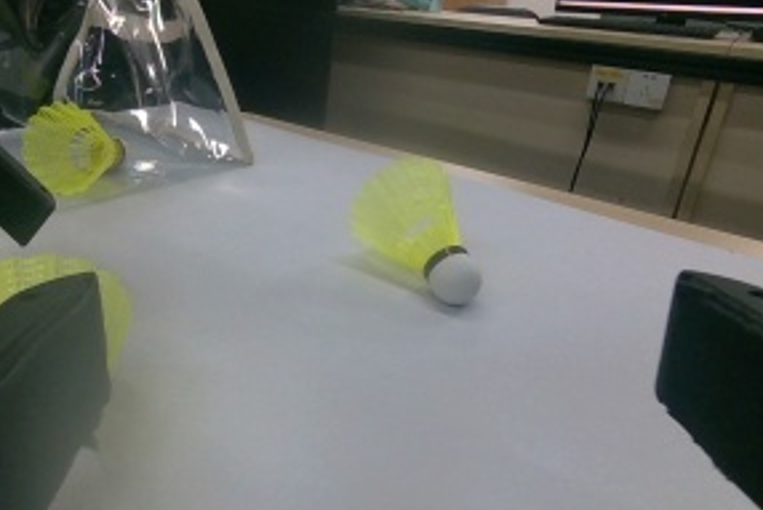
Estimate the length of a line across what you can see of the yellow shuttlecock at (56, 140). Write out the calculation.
Real span ~ 5.9 cm
Endpoints: (32, 117), (96, 177)
Apparent span = sqrt((96 - 32)**2 + (177 - 117)**2) = 88 px
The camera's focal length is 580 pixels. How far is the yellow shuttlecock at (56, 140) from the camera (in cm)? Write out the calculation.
Distance = focal length * real span / apparent span = 580 * 5.9 / 88 = 38.9 cm
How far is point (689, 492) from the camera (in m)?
0.194
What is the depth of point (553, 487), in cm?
19.3
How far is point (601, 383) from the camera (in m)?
0.247
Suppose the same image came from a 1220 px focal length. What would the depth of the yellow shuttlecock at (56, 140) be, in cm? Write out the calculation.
Distance = focal length * real span / apparent span = 1220 * 5.9 / 88 = 81.8 cm
